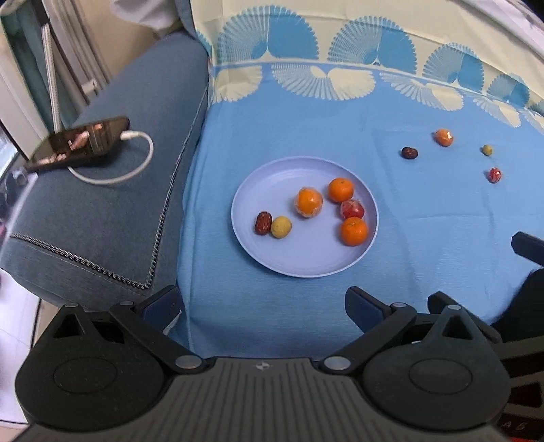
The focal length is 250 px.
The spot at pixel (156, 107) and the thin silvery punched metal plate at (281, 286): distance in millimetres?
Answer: No thin silvery punched metal plate in view, so I can't say.
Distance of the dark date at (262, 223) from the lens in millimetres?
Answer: It's about 333 millimeters away.
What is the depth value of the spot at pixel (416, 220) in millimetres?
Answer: About 335 millimeters.
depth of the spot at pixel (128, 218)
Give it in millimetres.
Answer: About 251 millimeters.
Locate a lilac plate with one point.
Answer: (268, 177)
